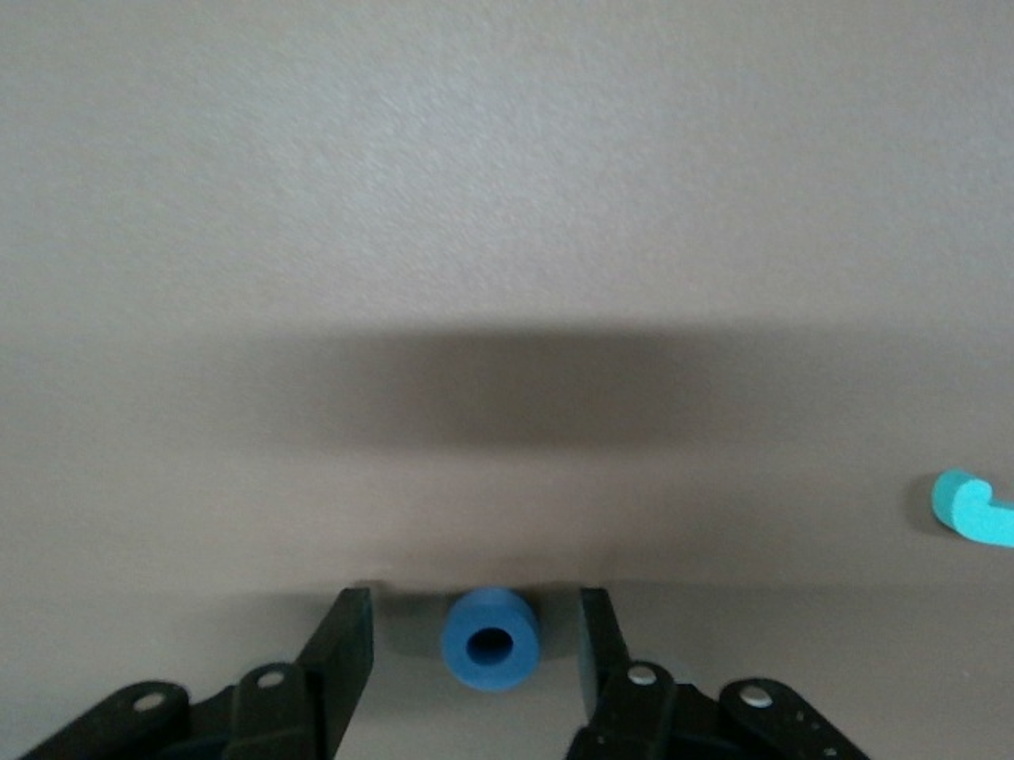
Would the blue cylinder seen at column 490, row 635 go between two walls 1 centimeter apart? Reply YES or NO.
NO.
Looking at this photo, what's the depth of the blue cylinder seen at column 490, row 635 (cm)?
Roughly 15.9 centimeters.
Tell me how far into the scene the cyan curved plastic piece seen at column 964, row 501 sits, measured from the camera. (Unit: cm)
Roughly 15.1 centimeters.
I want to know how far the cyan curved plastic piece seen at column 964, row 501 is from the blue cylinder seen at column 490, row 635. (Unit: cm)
Roughly 12.3 centimeters.
